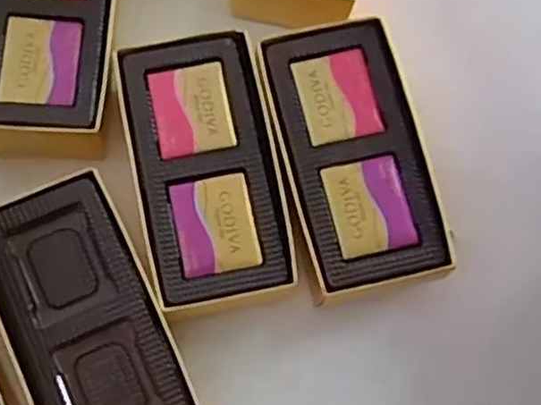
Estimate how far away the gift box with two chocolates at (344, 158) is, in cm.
30.0
